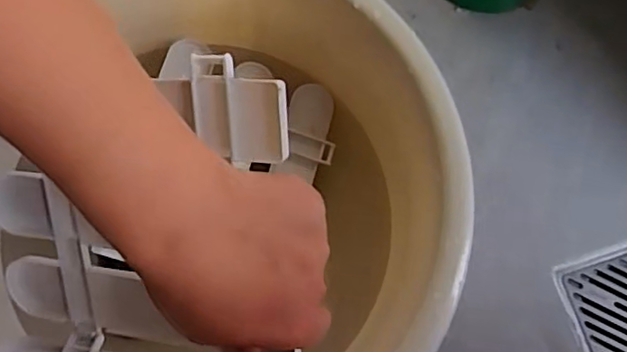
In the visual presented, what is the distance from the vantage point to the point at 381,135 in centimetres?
47.8

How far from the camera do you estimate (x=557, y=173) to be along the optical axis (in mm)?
564

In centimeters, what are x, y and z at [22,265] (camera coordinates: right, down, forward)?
(-18.1, 5.6, 36.5)

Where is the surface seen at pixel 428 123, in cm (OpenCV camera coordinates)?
(7.8, -3.6, 40.5)

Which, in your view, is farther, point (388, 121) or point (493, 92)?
point (493, 92)

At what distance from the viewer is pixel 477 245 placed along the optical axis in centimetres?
55.1

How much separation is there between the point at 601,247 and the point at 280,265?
404 mm

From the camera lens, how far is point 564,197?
0.557 meters

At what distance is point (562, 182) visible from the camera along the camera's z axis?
1.840 ft

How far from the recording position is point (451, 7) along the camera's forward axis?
60.5 centimetres

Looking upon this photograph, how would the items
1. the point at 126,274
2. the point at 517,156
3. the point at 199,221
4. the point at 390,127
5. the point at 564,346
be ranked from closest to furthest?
the point at 199,221, the point at 126,274, the point at 390,127, the point at 564,346, the point at 517,156

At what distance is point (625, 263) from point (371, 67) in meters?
0.306

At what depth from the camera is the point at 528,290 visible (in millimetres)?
534

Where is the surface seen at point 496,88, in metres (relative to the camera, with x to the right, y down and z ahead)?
(0.181, -0.087, 0.588)

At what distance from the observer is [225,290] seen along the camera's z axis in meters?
0.241

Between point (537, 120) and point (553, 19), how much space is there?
0.108 metres

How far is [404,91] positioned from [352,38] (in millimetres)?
62

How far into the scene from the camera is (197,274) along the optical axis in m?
0.234

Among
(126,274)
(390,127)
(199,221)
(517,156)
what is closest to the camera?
(199,221)

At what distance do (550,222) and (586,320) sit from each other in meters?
0.093

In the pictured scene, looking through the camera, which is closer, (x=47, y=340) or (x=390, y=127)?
(x=47, y=340)

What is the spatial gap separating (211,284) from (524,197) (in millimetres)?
402

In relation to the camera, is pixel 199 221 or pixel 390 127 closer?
pixel 199 221
